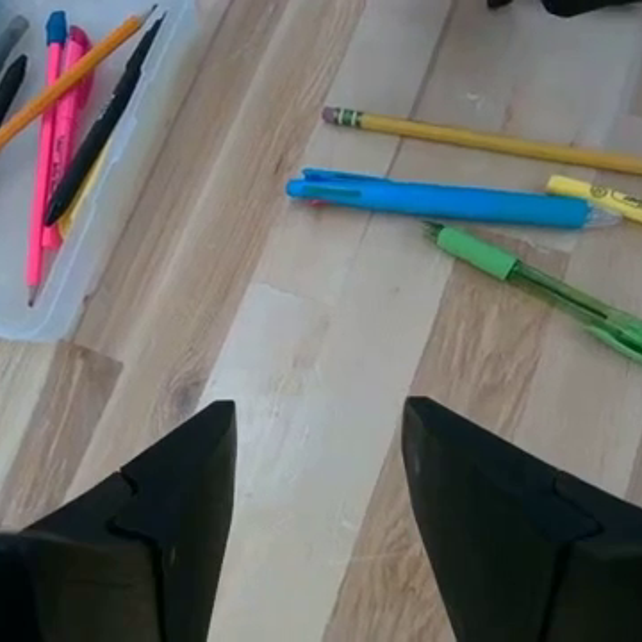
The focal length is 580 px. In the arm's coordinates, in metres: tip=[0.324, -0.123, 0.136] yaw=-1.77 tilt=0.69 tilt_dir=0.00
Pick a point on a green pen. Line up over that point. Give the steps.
Green pen: pixel (587, 307)
Where the gripper would land: (350, 480)
Error right in the picture ≈ 0.102 m
Error up in the picture ≈ 0.067 m
Picture right, in the arm's axes = (cos(yaw), sin(yaw)) = (cos(-1.77), sin(-1.77)) = (-0.198, -0.980)
Picture up, in the arm's axes = (-sin(yaw), cos(yaw)) = (0.980, -0.198)
Move = error right × picture right + error up × picture up = 0.102 × (-0.198, -0.980) + 0.067 × (0.980, -0.198) = (0.045, -0.113) m
New position = tip + move = (0.324, -0.123) + (0.045, -0.113) = (0.369, -0.236) m
Length of the move = √(0.045² + (-0.113)²) = 0.122 m
Lined up before moving (within 0.02 m)? 0.122 ≥ 0.02, so no
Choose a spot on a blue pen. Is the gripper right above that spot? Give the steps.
Blue pen: pixel (444, 202)
Where the gripper would land: (350, 480)
Error right in the picture ≈ 0.048 m
Error up in the picture ≈ 0.120 m
Picture right, in the arm's axes = (cos(yaw), sin(yaw)) = (cos(-1.77), sin(-1.77)) = (-0.198, -0.980)
Picture up, in the arm's axes = (-sin(yaw), cos(yaw)) = (0.980, -0.198)
Move = error right × picture right + error up × picture up = 0.048 × (-0.198, -0.980) + 0.120 × (0.980, -0.198) = (0.108, -0.071) m
New position = tip + move = (0.324, -0.123) + (0.108, -0.071) = (0.432, -0.194) m
Length of the move = √(0.108² + (-0.071)²) = 0.129 m
Lined up (within 0.02 m)? 0.129 ≥ 0.02, so no
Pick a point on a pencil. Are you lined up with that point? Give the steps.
Pencil: pixel (534, 147)
Where the gripper would land: (350, 480)
Error right in the picture ≈ 0.091 m
Error up in the picture ≈ 0.146 m
Picture right, in the arm's axes = (cos(yaw), sin(yaw)) = (cos(-1.77), sin(-1.77)) = (-0.198, -0.980)
Picture up, in the arm's axes = (-sin(yaw), cos(yaw)) = (0.980, -0.198)
Move = error right × picture right + error up × picture up = 0.091 × (-0.198, -0.980) + 0.146 × (0.980, -0.198) = (0.125, -0.118) m
New position = tip + move = (0.324, -0.123) + (0.125, -0.118) = (0.449, -0.241) m
Length of the move = √(0.125² + (-0.118)²) = 0.172 m
Lined up (within 0.02 m)? 0.172 ≥ 0.02, so no
